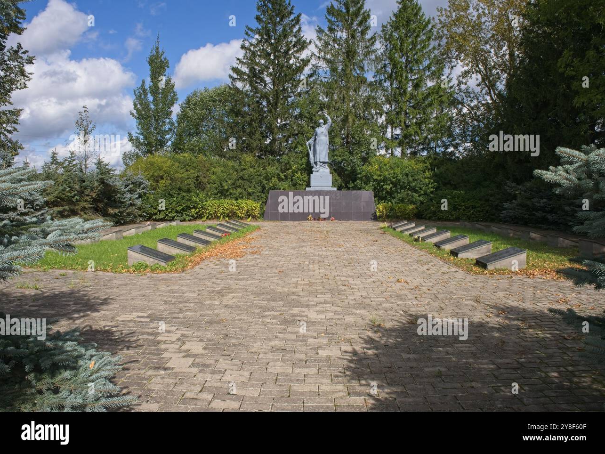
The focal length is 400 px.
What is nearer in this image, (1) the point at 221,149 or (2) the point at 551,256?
(2) the point at 551,256

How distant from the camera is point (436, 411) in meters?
3.27

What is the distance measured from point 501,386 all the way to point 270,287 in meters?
4.57

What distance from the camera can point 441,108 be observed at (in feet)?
104

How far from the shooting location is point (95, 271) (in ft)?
28.4

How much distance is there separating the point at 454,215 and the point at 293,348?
18.8 m

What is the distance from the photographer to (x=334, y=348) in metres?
4.64

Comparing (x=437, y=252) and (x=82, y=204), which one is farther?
(x=82, y=204)

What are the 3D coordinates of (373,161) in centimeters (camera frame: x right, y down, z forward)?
(462, -427, 2577)

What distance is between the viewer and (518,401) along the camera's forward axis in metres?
3.41

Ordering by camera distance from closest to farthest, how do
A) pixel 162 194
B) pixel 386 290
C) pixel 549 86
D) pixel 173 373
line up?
pixel 173 373 → pixel 386 290 → pixel 549 86 → pixel 162 194

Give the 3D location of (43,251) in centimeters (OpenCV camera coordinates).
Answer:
(-153, 15, 234)

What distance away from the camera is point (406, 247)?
12.6m

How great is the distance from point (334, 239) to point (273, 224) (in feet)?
20.0

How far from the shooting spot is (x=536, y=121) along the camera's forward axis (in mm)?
17189

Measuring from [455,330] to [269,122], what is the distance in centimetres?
3046

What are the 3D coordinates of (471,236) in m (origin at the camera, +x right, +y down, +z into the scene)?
(6.00, 0.34, 14.08)

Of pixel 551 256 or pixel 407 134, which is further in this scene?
pixel 407 134

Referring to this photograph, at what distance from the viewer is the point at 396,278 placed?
832cm

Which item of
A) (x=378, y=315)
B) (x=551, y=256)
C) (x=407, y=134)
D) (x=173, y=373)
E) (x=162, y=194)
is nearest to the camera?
(x=173, y=373)

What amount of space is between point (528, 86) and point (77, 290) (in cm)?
1885

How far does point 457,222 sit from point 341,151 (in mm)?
11196

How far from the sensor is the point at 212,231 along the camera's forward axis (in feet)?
48.5
